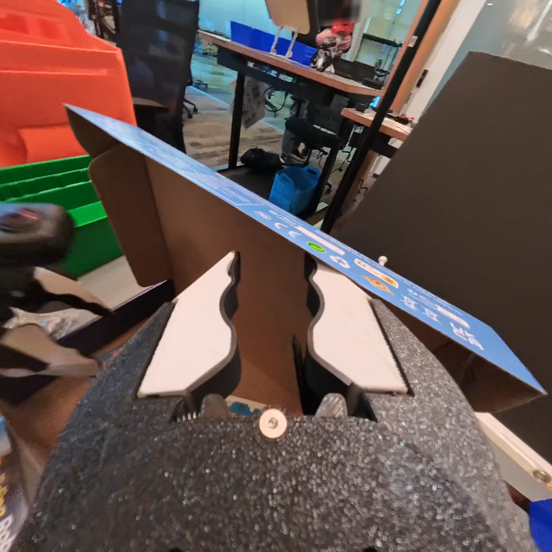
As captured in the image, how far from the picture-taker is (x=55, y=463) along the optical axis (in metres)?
0.049

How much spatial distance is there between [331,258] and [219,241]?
5.88 inches

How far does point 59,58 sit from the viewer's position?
0.414 meters

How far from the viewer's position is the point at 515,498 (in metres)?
0.320

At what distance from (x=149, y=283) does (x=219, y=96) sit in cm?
557.6

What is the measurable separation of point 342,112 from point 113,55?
1.212 meters

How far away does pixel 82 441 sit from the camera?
0.052 metres

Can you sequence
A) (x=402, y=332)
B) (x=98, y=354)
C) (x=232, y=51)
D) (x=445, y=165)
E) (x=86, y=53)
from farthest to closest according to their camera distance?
(x=232, y=51) → (x=86, y=53) → (x=98, y=354) → (x=445, y=165) → (x=402, y=332)

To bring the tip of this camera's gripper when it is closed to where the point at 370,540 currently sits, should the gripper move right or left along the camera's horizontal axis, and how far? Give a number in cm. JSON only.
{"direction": "right", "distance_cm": 1.6}

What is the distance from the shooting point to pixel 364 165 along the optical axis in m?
2.124

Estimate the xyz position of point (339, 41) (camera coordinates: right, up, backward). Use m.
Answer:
(0.412, 1.532, -1.513)

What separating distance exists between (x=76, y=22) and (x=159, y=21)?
73.4 cm

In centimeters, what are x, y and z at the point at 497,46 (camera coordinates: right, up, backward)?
(216.3, 224.4, -226.1)

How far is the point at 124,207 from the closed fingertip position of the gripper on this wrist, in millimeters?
199

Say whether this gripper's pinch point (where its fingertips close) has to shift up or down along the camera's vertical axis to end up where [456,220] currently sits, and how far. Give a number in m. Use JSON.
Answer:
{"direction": "up", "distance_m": 0.046}

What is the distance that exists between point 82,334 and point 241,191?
0.287 m

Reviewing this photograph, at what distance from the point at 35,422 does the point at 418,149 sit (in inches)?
21.13

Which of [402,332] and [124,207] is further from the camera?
[124,207]

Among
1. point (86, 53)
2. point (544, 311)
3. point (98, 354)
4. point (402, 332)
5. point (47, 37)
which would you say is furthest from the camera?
point (47, 37)

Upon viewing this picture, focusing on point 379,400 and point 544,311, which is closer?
point 379,400

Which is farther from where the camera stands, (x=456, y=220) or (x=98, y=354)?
(x=98, y=354)

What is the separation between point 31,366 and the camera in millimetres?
187

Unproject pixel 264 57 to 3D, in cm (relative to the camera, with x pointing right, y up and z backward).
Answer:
(-6.9, 132.6, -140.6)

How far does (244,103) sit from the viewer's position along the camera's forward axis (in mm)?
2292

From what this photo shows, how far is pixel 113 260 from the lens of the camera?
0.445 metres

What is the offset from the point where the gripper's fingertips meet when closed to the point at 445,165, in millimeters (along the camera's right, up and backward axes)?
(187, 106, -102)

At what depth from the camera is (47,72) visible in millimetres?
409
